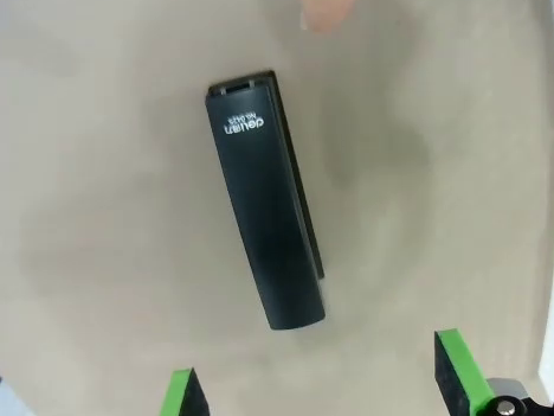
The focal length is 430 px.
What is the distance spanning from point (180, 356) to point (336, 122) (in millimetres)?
184

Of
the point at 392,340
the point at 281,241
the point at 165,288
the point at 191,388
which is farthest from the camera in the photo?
the point at 392,340

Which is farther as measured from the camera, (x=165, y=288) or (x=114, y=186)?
(x=165, y=288)

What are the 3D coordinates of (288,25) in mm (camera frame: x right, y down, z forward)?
(4, -85, 189)

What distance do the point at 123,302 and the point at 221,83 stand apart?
0.15m

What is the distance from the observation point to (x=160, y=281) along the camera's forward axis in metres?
0.25

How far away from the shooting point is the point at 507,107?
0.670ft

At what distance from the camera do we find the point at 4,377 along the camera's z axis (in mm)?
291

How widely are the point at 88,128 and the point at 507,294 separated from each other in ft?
0.91

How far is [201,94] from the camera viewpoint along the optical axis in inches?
7.99

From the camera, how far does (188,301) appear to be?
0.26m

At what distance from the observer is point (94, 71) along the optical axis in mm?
196

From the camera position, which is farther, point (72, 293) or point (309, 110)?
point (72, 293)

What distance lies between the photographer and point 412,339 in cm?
27.3

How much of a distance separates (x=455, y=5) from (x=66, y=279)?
270 mm

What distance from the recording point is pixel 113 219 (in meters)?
0.23

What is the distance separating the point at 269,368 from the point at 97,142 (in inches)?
7.21

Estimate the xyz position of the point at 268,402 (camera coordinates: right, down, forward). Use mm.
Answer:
(-8, 144, 299)

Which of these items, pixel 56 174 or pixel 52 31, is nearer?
pixel 52 31

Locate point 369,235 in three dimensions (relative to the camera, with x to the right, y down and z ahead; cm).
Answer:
(5.2, 1.5, 23.8)

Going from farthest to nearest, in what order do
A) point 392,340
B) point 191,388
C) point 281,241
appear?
point 392,340 → point 281,241 → point 191,388

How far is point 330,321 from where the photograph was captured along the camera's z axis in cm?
26.4

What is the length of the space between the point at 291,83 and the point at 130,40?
82mm
